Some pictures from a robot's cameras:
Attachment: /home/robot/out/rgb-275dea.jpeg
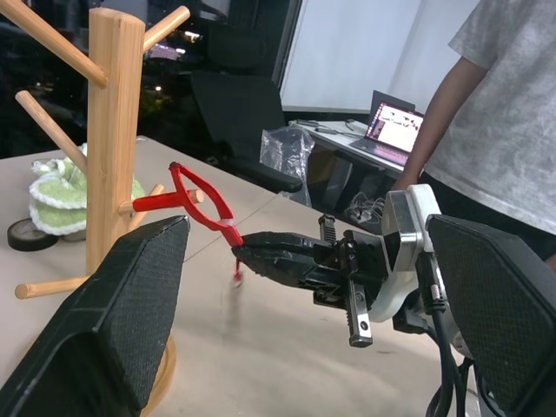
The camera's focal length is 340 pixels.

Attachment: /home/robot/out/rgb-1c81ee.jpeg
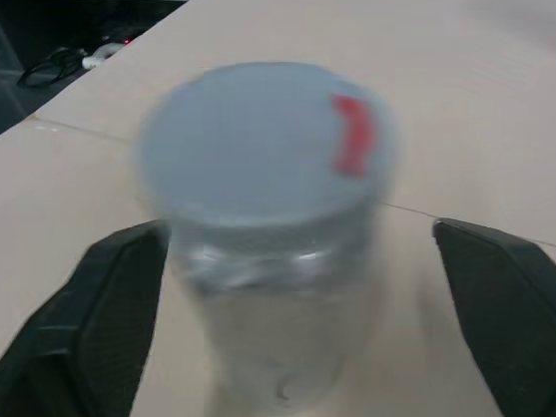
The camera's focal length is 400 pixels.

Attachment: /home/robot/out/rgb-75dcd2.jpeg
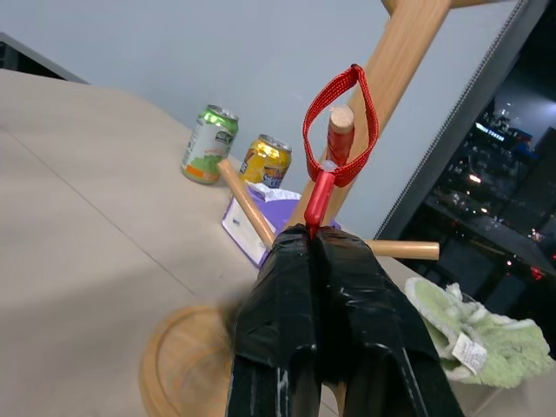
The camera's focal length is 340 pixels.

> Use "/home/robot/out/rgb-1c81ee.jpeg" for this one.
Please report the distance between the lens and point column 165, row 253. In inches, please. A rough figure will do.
3 inches
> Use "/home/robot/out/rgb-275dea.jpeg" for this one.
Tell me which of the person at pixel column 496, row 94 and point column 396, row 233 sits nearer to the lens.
point column 396, row 233
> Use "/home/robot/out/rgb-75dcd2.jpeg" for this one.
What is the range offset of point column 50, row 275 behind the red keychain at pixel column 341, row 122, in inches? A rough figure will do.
6 inches
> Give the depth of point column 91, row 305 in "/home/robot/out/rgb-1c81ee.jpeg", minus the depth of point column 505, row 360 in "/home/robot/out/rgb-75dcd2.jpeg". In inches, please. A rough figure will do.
-9 inches
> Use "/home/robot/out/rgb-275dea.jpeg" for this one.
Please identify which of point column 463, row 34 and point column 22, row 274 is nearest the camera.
point column 22, row 274
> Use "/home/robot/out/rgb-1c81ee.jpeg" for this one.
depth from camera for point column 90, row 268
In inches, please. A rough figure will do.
3 inches
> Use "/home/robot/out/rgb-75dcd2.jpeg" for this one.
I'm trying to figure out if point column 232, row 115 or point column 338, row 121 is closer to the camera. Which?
point column 338, row 121
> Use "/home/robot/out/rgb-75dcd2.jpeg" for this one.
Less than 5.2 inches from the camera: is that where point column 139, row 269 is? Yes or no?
no
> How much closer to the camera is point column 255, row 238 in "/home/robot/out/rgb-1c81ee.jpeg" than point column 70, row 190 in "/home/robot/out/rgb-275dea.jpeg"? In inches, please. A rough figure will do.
14 inches
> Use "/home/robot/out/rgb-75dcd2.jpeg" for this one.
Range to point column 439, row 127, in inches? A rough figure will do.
27 inches
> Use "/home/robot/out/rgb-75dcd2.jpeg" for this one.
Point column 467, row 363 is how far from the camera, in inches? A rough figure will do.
11 inches
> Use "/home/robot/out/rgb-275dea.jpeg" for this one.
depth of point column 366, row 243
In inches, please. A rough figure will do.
10 inches
